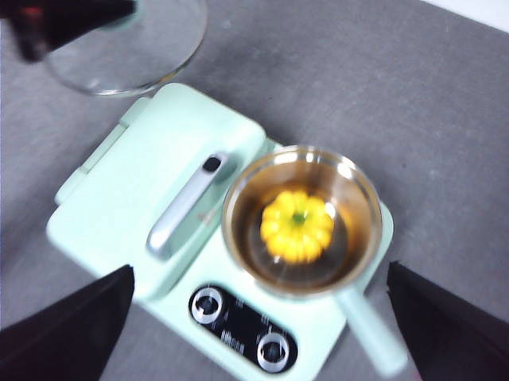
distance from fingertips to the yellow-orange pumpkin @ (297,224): 25.2 cm
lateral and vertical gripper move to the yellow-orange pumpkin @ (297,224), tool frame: 3.8 cm right and 9.6 cm down
